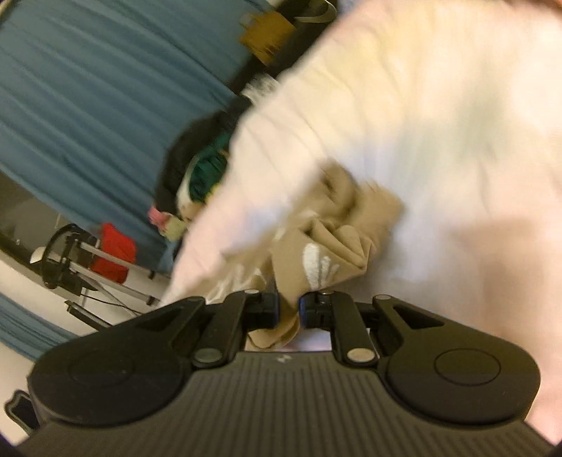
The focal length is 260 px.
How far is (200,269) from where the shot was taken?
0.435 metres

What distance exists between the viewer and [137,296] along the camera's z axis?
3.245ft

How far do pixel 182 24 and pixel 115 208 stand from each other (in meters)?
1.171

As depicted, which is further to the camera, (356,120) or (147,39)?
(147,39)

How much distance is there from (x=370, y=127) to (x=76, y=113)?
1.555 metres

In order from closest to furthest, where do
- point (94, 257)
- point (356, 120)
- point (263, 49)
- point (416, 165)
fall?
point (416, 165), point (356, 120), point (94, 257), point (263, 49)

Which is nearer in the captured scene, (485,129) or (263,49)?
(485,129)

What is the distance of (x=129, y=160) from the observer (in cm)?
126.8

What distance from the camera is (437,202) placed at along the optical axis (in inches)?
7.37

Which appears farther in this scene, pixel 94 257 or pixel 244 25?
pixel 244 25

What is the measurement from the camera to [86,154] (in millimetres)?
1113

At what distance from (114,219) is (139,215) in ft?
0.523

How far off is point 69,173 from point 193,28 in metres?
1.115

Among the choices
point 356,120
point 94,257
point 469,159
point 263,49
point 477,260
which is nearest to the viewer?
point 477,260

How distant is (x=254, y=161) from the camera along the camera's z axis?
417mm

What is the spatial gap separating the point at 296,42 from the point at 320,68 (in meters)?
0.557

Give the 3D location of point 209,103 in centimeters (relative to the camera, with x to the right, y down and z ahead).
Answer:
(-45.4, -69.5, 138.7)

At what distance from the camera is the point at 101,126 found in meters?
1.122

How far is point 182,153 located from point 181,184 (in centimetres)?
13.2

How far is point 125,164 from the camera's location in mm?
1261

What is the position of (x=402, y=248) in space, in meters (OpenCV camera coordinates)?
(0.095, 0.022, 0.196)

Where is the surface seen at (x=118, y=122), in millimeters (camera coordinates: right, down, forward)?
(-942, -553, 1167)

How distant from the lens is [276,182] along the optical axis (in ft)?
1.179
